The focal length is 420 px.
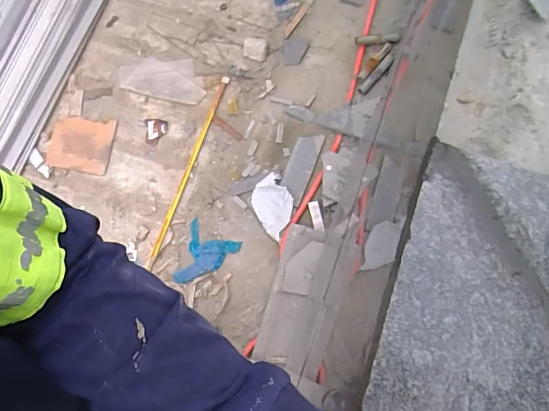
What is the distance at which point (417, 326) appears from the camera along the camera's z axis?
0.322 metres

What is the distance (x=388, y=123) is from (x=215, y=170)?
63.7 centimetres

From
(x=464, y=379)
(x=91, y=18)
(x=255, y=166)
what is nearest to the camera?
(x=464, y=379)

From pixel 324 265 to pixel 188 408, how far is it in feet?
3.722

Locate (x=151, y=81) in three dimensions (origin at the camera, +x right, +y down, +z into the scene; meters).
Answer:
(-0.475, -0.478, 1.633)

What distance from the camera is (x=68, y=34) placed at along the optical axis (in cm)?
171.8

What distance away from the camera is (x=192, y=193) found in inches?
60.66

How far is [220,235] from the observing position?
151.8cm

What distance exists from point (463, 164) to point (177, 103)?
55.36 inches

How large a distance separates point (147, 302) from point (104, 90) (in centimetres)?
155.7

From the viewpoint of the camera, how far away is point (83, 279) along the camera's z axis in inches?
10.65

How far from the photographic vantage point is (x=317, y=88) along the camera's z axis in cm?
157.4

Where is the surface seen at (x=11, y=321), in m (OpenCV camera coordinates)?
(-0.161, 0.071, 0.259)

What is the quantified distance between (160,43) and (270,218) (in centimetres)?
82.8

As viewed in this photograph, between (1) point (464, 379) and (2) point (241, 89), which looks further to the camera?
(2) point (241, 89)

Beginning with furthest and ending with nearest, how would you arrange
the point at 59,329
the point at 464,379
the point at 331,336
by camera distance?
the point at 331,336, the point at 464,379, the point at 59,329

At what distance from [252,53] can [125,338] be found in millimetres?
1518

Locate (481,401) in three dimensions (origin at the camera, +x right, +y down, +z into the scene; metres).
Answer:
(0.151, 0.143, 0.310)

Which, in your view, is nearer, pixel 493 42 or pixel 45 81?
pixel 493 42

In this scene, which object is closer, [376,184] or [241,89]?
[376,184]

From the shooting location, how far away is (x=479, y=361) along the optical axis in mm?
316

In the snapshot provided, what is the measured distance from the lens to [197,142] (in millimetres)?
1578

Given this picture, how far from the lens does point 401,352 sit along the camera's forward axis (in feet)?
1.045
